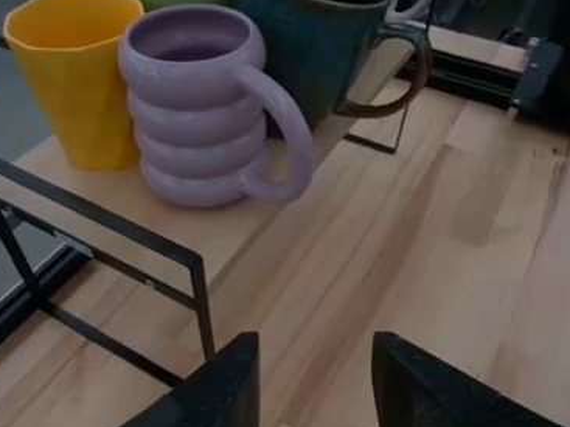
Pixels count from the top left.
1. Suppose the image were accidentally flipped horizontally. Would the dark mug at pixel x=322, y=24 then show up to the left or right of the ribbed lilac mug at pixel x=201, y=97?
Left
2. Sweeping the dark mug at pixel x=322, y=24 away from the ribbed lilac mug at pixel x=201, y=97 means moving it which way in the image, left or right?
Right
